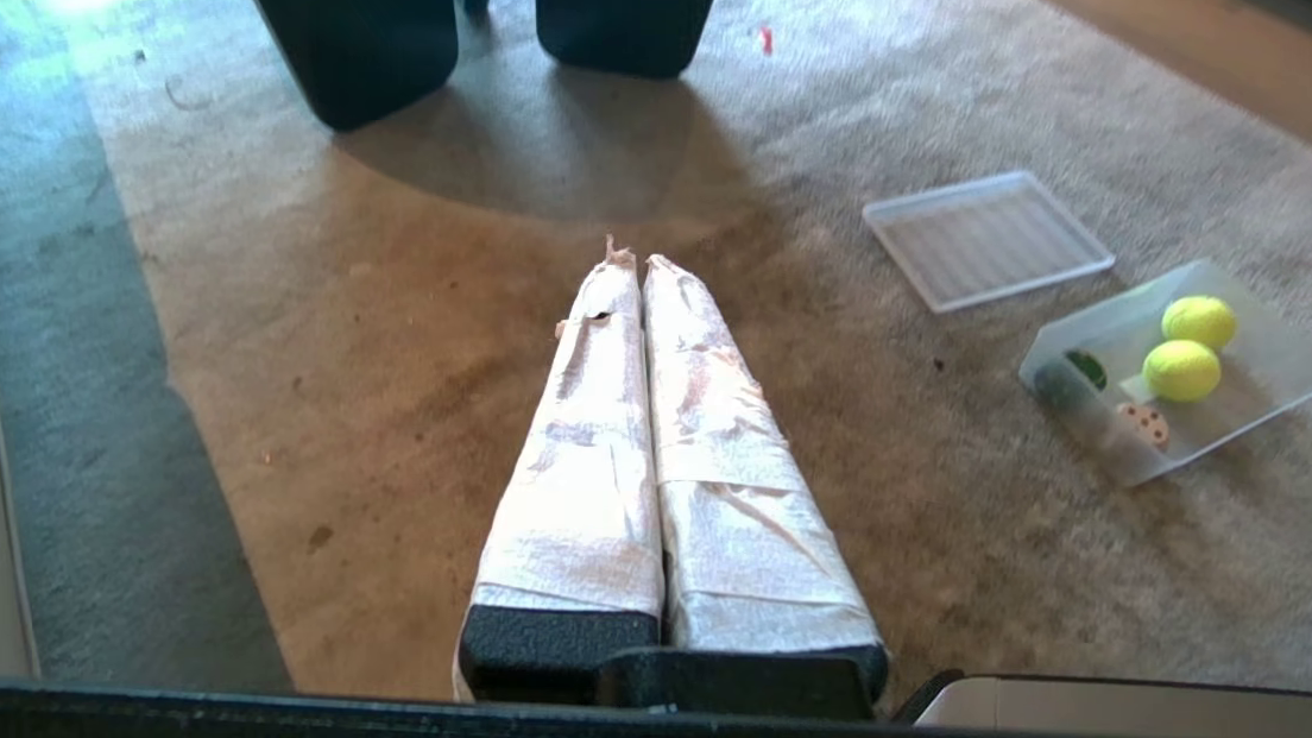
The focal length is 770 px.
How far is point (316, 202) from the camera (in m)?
1.032
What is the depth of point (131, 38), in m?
1.263
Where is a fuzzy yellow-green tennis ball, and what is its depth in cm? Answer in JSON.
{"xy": [1179, 371], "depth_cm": 81.7}
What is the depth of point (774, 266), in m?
0.967
